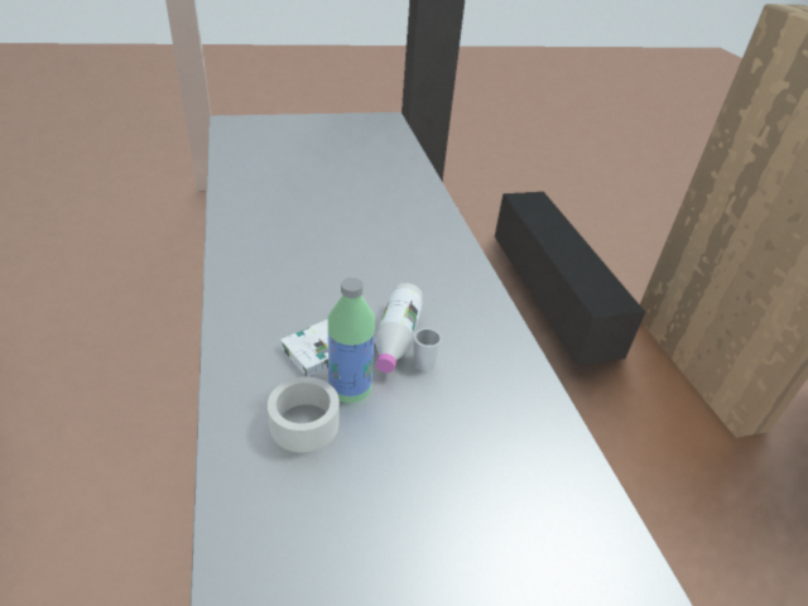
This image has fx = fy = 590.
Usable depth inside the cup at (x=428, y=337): 2.2 inches
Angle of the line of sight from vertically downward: 51 degrees
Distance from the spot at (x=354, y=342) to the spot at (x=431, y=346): 6.0 inches
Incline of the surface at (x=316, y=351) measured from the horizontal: 0 degrees
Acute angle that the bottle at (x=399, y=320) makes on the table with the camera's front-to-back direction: 8 degrees
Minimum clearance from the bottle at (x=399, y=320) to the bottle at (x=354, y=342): 0.4 inches
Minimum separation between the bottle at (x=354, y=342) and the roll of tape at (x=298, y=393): 0.6 inches
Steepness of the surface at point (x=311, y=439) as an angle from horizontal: 90 degrees
